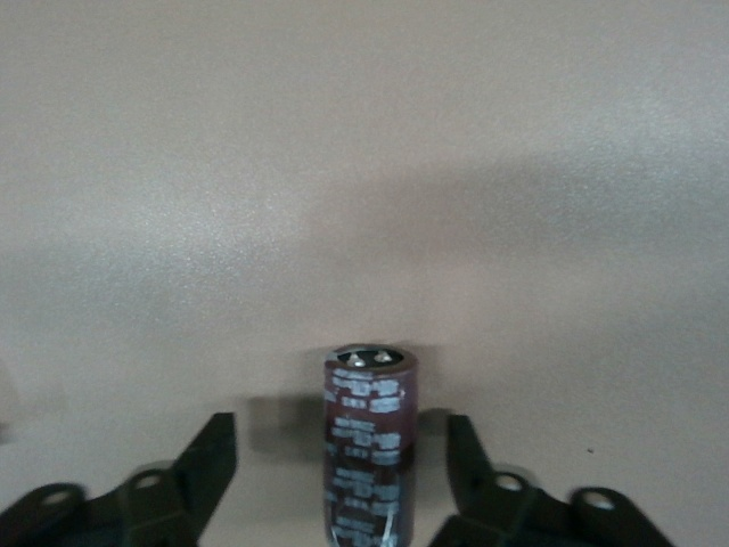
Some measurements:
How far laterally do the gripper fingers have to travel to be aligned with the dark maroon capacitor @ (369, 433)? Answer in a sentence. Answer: The lateral offset of the dark maroon capacitor @ (369, 433) from the gripper fingertips is 0.4 inches to the right.
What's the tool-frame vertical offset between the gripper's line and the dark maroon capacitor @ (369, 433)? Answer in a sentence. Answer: In the tool frame, the up-or-down offset from the tool line to the dark maroon capacitor @ (369, 433) is 0.8 inches up.
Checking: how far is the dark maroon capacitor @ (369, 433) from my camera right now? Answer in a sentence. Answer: The z-distance from the camera to the dark maroon capacitor @ (369, 433) is 5.1 inches.
